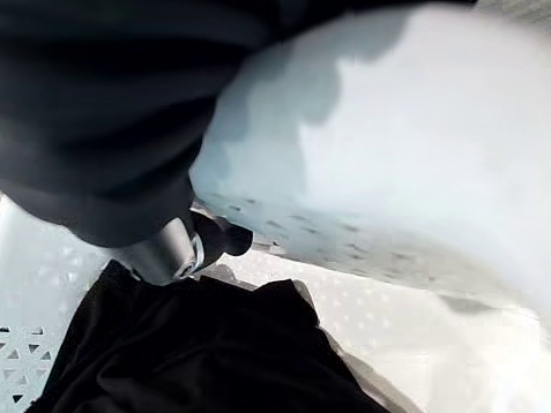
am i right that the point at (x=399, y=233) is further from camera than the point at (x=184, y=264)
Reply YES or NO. NO
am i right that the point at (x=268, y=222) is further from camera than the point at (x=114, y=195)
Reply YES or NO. YES
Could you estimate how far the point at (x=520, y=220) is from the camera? 62 mm
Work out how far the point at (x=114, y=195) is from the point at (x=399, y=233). 58 mm
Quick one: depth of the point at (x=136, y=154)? 63 mm
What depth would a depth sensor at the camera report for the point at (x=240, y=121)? 74 mm
